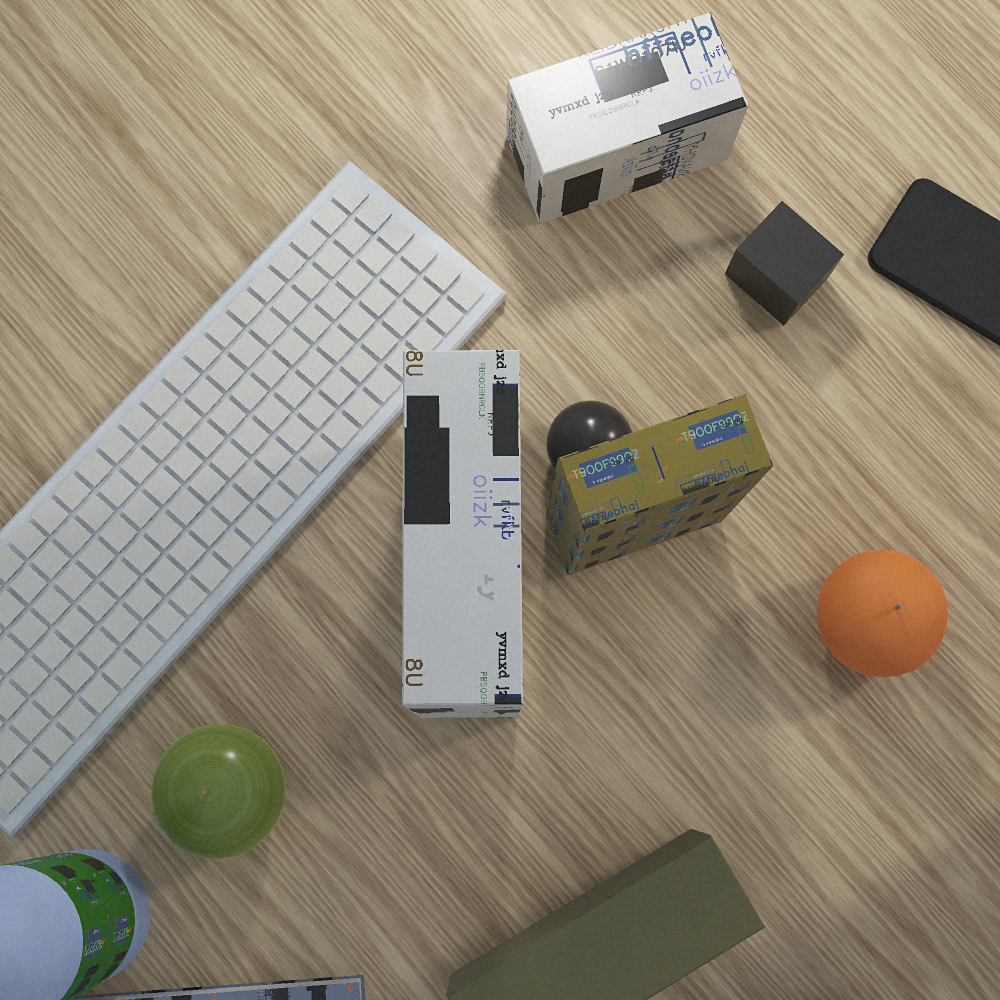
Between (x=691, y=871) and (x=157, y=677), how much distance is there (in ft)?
1.08

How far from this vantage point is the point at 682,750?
3.013 feet

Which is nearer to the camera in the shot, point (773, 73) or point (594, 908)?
point (594, 908)

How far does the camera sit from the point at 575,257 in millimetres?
969

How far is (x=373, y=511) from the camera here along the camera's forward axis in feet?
3.09

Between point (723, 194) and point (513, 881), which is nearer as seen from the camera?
point (513, 881)

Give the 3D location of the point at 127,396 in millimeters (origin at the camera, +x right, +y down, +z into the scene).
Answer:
(-225, -63, 940)

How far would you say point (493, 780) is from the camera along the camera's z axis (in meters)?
0.92

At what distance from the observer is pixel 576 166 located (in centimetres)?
89.7

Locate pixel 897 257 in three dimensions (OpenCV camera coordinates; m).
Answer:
(0.246, -0.150, 0.962)

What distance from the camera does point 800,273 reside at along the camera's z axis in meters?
0.92

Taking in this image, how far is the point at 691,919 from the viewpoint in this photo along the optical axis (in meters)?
0.82

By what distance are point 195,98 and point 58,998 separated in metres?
0.55

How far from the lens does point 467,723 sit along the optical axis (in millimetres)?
920

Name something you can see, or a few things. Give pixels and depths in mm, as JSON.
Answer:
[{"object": "block", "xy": [783, 263], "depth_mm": 920}]

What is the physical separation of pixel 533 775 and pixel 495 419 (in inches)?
10.20

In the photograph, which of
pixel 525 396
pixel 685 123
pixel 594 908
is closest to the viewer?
pixel 594 908

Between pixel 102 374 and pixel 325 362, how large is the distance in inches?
5.51
